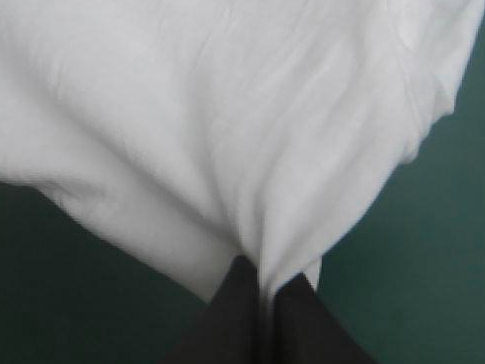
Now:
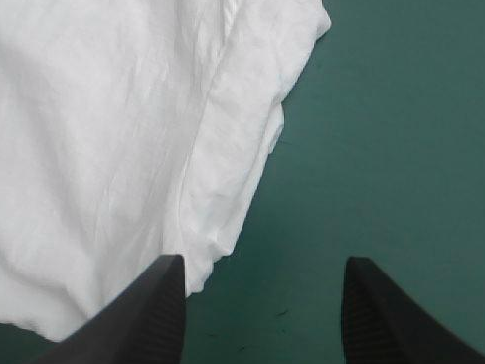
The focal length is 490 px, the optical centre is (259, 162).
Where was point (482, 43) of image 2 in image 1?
out of view
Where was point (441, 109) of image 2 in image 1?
out of view
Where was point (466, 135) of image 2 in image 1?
out of view
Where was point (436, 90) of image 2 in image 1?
out of view
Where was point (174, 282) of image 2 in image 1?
on the gripper
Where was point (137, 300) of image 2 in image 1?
on the gripper
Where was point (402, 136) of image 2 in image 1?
out of view
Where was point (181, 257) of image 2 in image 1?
on the gripper
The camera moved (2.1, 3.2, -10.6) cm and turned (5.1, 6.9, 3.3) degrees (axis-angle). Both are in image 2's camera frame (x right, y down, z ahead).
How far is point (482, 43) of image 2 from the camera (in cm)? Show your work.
In image 1: out of view, so can't triangulate
Depth by eye ≈ 31.9 cm
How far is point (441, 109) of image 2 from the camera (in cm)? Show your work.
In image 1: out of view, so can't triangulate
Depth by eye ≈ 31.5 cm
